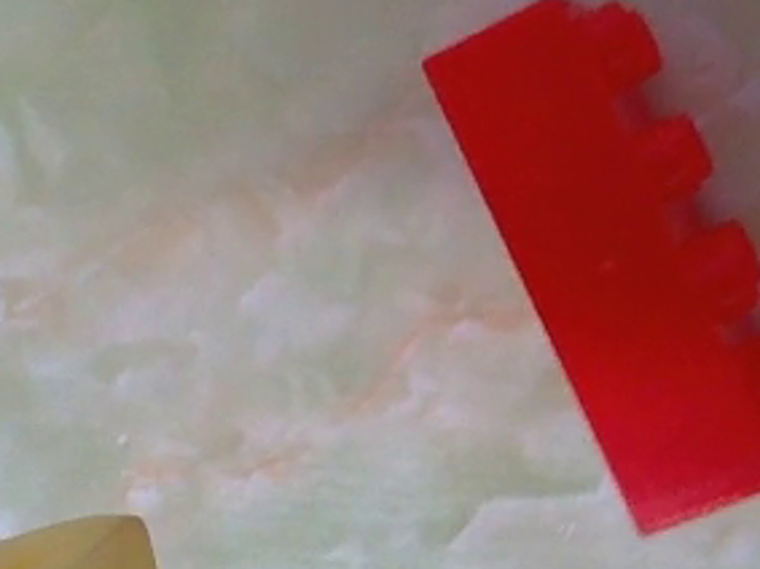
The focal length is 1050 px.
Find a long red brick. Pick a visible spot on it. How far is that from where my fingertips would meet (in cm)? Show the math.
Where the fingertips would meet: pixel (535, 553), depth: about 9.3 cm
Long red brick: pixel (621, 264), depth: about 13.0 cm
Forward = object depth - fingertip depth = 13.0 - 9.3 = 3.7 cm
Right of the fingertips: about 1.1 cm
Down from the fingertips: about -2.2 cm
Straight-line distance = sqrt(forward^2 + right^2 + down^2) = sqrt(3.7^2 + 1.1^2 + (-2.2)^2) = 4.4 cm
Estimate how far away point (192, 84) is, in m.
0.172
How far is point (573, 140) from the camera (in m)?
0.127
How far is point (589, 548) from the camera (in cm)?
15.9
